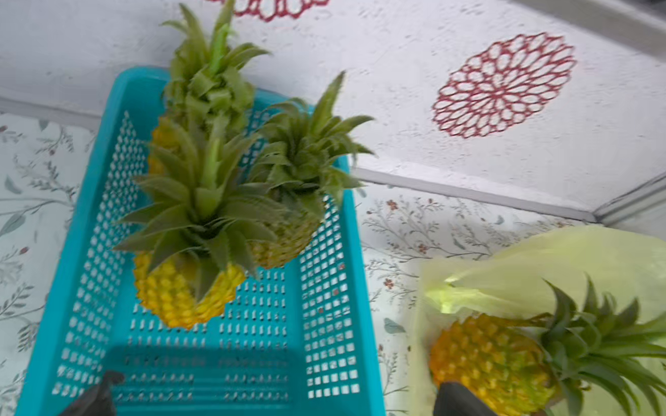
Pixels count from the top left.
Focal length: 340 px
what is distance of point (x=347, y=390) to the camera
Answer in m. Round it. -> About 0.32 m.
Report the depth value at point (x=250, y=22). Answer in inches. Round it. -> The camera is 14 in from point (x=250, y=22).
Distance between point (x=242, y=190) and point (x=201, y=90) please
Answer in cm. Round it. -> 9 cm or so.
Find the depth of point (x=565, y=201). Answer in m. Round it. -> Somewhere near 0.77 m.
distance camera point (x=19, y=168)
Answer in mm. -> About 347 mm.
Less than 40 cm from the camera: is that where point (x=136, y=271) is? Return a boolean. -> True
